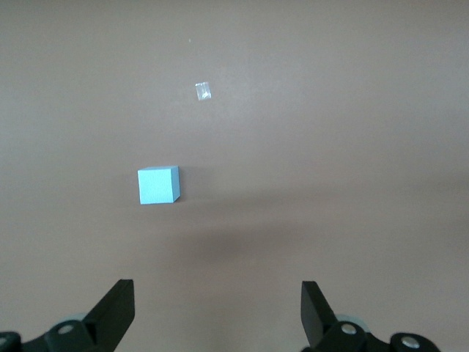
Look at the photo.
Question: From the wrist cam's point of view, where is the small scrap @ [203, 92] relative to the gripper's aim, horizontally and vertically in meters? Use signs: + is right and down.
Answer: (-0.053, -0.192)

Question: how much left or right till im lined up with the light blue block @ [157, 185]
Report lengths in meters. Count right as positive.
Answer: -0.129

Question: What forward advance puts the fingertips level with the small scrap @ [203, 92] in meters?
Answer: 0.385

